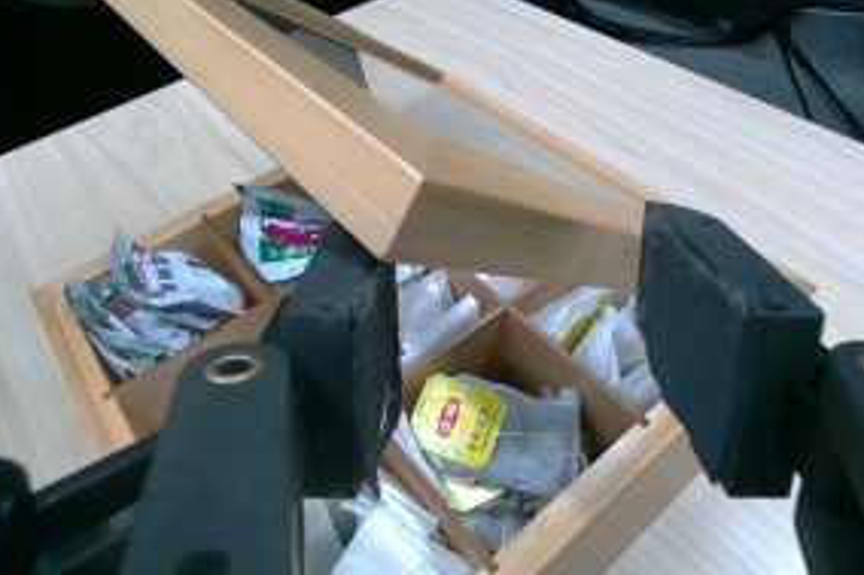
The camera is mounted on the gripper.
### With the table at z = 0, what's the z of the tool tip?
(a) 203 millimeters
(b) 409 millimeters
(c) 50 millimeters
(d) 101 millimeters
a

